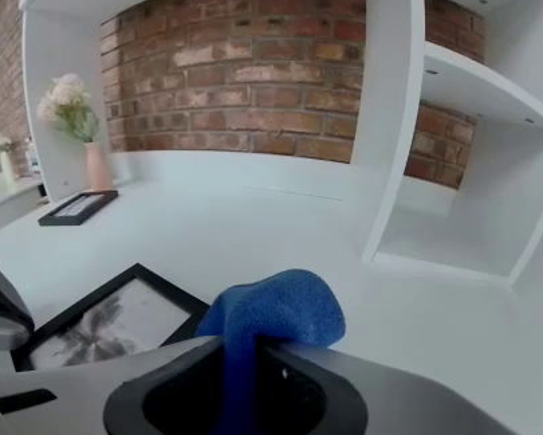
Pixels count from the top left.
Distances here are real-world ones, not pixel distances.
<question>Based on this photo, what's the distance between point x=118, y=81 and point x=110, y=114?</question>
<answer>In the real scene, point x=118, y=81 and point x=110, y=114 are separated by 120 millimeters, point to point.</answer>
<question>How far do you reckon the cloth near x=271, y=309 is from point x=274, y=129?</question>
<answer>Point x=274, y=129 lies at a distance from the cloth near x=271, y=309 of about 483 millimeters.</answer>
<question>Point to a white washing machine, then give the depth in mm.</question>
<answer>The camera can't see the white washing machine from here.</answer>
